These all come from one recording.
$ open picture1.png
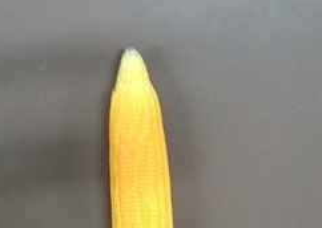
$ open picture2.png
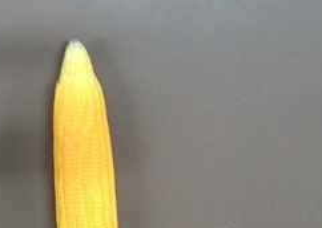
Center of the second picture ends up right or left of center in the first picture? Right.
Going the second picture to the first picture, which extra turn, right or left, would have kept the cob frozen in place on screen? Right.
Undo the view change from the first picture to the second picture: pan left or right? Left.
